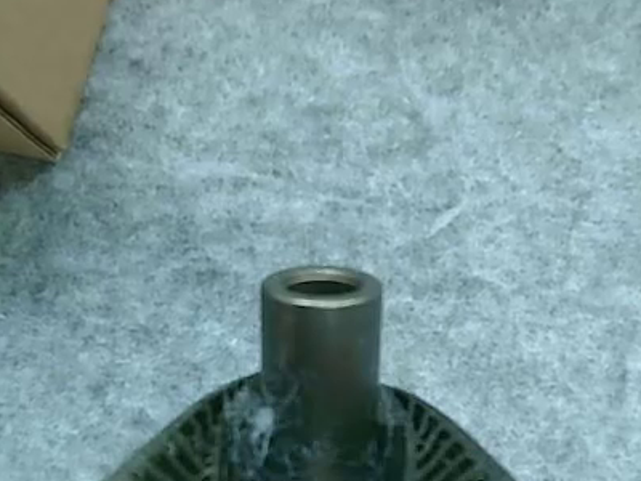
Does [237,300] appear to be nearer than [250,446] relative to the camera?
No

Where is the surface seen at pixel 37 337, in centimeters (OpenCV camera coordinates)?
(-6.8, 2.4, 17.9)

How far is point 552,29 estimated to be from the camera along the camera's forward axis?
190 mm

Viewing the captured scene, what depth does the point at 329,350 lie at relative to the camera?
10.1 centimetres

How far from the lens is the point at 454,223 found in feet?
0.584

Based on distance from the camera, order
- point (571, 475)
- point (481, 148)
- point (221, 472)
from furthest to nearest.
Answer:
point (481, 148) → point (571, 475) → point (221, 472)

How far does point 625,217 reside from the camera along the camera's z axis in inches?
6.90

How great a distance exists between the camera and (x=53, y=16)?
174 millimetres

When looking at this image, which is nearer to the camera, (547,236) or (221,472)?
(221,472)

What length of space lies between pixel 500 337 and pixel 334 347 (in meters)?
0.080

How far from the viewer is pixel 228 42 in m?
0.196

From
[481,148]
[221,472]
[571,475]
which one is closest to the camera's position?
[221,472]

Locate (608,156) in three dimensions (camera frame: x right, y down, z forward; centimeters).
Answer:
(7.3, -2.1, 18.0)

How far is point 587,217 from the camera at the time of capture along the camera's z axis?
17.6 cm

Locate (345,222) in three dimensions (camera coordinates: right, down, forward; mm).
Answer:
(6, -5, 180)

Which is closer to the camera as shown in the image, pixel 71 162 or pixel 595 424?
pixel 595 424

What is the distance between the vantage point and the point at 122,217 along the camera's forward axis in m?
0.185

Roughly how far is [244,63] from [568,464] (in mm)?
129

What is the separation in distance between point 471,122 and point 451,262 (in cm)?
3.7

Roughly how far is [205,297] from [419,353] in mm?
54

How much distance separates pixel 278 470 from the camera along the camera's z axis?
0.354 feet

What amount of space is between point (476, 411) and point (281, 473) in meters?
0.072

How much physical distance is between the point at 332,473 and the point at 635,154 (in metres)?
0.120
